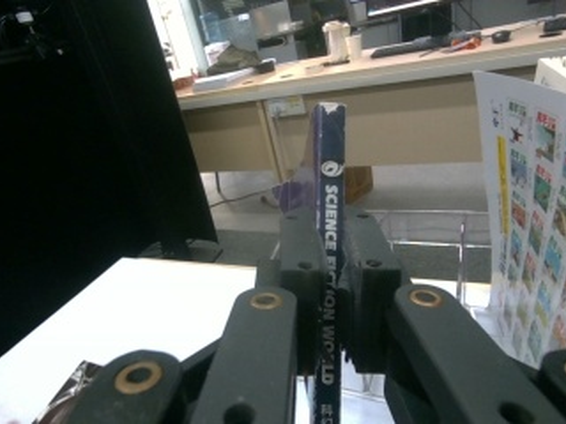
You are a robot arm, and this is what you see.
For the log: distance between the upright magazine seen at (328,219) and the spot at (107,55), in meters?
It comes to 1.624 m.
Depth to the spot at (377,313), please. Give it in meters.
Its depth is about 0.078 m.
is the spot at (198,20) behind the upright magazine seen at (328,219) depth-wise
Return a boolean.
true
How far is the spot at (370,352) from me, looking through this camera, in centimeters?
Depth: 8.0 cm.
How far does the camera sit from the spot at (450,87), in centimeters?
Its depth is about 135.5 cm.
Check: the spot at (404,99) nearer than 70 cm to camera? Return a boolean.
false
